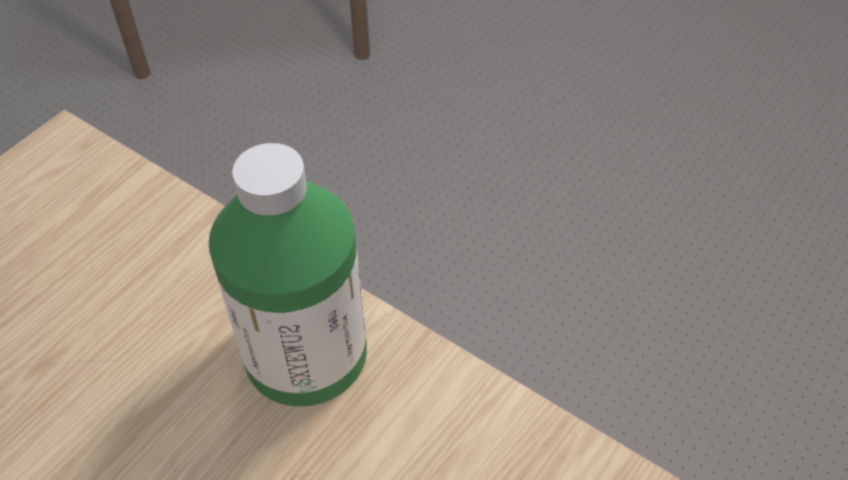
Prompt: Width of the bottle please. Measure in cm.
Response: ~6.4cm

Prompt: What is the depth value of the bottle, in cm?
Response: ~41.0cm

